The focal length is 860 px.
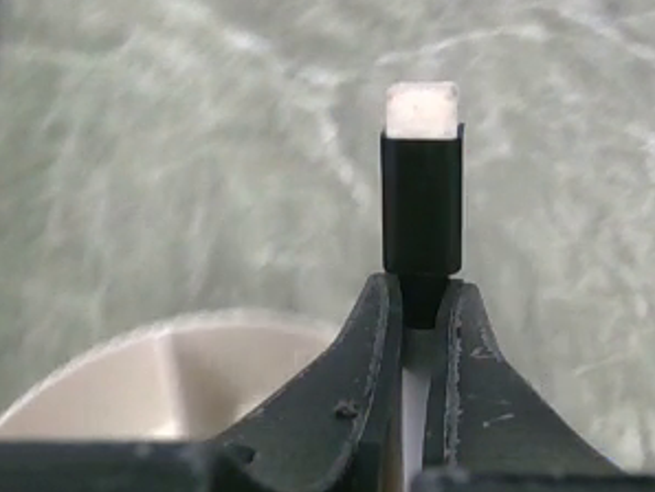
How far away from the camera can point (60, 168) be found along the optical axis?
39.0 cm

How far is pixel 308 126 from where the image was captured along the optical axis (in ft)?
1.287

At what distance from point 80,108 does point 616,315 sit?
0.828ft

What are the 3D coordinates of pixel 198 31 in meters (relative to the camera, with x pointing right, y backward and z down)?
(-0.060, -0.421, -0.103)

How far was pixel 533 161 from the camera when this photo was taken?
37.7cm

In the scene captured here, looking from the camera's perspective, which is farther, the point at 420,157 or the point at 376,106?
the point at 376,106

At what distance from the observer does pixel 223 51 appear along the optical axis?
0.414 metres

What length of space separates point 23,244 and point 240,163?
0.093 meters

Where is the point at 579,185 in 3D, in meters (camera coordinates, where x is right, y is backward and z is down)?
(0.111, -0.370, -0.027)

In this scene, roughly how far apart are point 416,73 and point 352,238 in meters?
0.092

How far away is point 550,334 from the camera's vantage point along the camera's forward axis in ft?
1.114

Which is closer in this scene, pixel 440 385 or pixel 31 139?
pixel 440 385

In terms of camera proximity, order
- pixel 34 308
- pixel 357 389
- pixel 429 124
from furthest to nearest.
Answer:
pixel 34 308 > pixel 429 124 > pixel 357 389

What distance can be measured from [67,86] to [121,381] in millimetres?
203

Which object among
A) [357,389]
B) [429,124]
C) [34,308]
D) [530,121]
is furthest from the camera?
[530,121]

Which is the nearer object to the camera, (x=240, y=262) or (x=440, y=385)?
(x=440, y=385)

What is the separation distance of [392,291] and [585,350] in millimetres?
225

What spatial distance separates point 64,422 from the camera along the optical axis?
250 mm

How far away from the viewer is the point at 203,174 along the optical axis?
384 mm

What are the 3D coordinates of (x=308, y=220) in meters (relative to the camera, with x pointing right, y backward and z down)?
(-0.007, -0.370, -0.011)

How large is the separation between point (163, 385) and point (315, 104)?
18.1 cm

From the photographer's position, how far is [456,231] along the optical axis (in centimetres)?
13.6

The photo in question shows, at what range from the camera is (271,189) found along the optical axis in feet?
1.242
